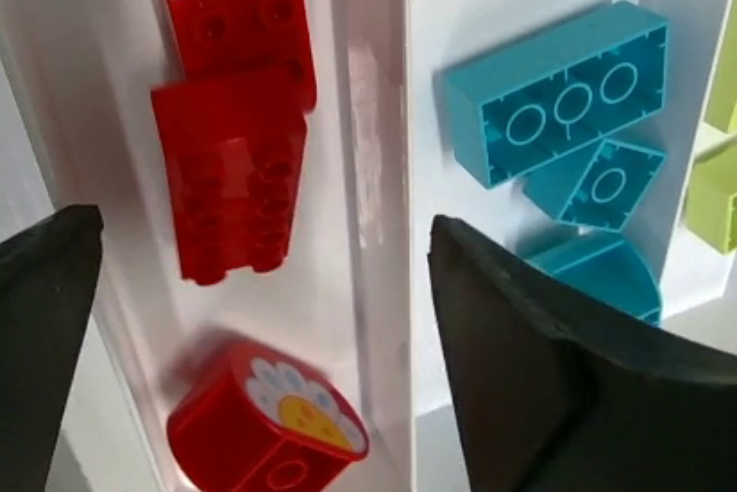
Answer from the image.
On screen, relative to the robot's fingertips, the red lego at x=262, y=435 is lower.
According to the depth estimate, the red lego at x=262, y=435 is 20.4 cm from the camera.
